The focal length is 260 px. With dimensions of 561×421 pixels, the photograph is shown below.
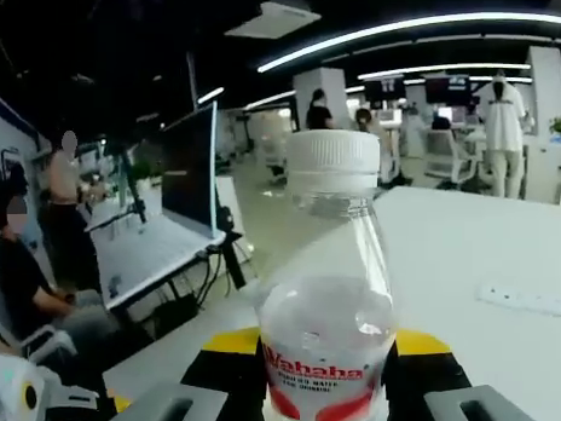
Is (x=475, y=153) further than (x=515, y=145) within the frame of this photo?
Yes

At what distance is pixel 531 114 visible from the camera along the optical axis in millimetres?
3022

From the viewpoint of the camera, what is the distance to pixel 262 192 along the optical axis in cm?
431.4

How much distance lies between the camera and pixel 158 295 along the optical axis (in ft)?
5.076

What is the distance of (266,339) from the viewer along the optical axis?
3.17 inches

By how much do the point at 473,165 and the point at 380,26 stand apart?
2.488m

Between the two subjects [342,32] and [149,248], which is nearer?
[149,248]

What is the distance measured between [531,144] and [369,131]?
1.948 metres

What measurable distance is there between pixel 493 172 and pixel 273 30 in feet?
10.321

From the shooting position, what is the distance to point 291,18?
246.0cm

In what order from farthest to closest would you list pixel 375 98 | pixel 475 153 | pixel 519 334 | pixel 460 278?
1. pixel 375 98
2. pixel 475 153
3. pixel 460 278
4. pixel 519 334

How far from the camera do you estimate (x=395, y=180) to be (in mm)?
2708

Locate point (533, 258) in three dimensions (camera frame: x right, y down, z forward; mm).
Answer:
(565, 115, 357)

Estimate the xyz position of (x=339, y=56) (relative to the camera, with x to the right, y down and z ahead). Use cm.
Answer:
(115.8, -338.1, 474.6)

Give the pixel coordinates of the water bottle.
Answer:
(327, 307)

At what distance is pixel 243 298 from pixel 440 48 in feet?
19.461

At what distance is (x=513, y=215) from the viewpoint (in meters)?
0.549

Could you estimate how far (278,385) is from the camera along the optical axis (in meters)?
0.080
